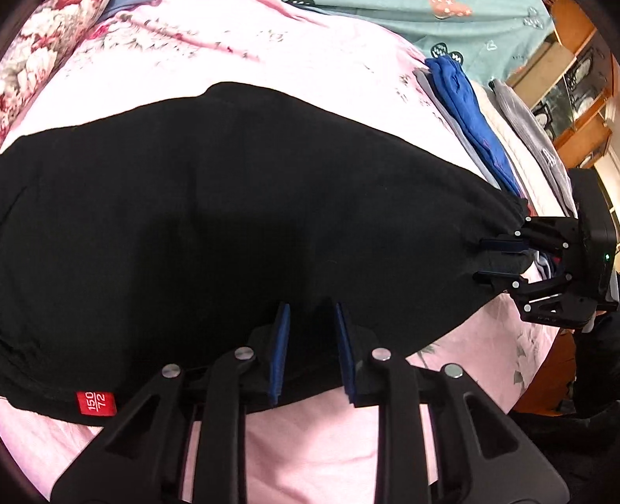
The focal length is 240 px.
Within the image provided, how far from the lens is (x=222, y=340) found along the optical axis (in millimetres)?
109

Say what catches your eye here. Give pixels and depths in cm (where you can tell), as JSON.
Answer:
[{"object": "floral quilt", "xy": [39, 57]}, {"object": "pink sheet", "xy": [309, 448], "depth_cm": 9.9}, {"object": "black pants", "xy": [215, 233], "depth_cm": 12.6}, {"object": "wooden shelf", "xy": [575, 95]}, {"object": "teal sheet", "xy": [447, 33]}, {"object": "red tag", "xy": [96, 402]}]

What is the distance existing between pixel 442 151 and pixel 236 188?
0.33 meters

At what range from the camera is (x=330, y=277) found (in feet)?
0.47

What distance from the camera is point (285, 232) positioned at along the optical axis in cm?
14.2

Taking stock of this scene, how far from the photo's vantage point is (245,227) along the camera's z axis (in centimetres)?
13.3

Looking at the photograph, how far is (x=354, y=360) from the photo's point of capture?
7.7 cm

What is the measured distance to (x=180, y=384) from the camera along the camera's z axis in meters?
0.06

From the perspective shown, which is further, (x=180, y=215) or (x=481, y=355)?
(x=481, y=355)

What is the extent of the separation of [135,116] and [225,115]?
0.249 ft

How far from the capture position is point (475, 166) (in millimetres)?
364

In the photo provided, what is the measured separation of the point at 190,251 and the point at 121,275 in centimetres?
4.3

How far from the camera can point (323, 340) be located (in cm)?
12.9

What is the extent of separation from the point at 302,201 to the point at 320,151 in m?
0.06

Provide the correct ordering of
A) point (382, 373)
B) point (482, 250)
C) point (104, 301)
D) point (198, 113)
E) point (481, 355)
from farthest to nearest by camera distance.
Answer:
1. point (482, 250)
2. point (481, 355)
3. point (198, 113)
4. point (104, 301)
5. point (382, 373)

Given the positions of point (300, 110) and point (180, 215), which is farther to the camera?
point (300, 110)

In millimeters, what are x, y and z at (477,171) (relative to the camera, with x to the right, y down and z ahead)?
(318, -151, 358)

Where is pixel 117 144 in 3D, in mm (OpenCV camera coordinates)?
(-136, -74, 116)
